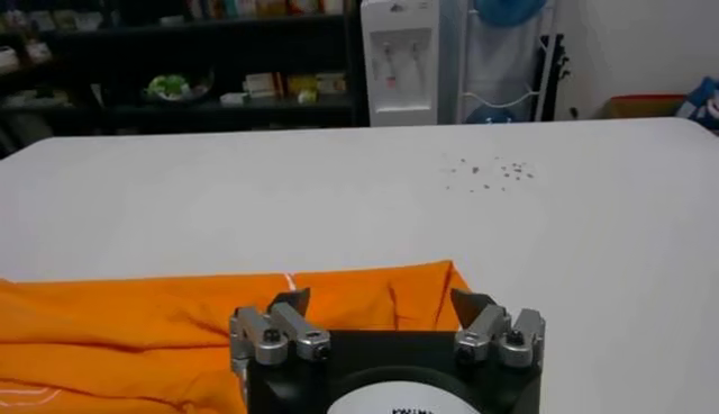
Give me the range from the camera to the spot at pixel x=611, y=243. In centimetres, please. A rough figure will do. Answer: That's 38 centimetres.
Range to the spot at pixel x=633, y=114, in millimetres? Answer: 1725 millimetres from the camera.
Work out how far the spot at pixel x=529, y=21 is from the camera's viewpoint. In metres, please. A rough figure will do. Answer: Depth: 1.65 metres.
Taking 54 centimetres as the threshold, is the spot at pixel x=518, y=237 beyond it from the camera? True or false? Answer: False
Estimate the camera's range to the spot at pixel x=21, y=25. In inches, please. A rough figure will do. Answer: Its depth is about 64 inches.
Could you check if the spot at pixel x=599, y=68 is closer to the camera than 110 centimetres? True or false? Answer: False
